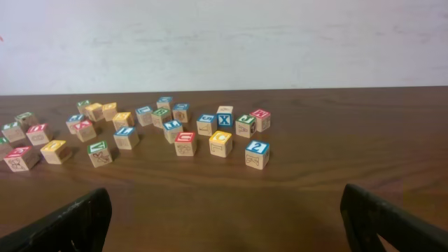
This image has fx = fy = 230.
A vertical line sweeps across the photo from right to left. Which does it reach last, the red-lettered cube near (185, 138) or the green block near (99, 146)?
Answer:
The green block.
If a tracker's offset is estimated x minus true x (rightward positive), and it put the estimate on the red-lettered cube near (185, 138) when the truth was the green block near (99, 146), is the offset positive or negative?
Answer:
Positive.
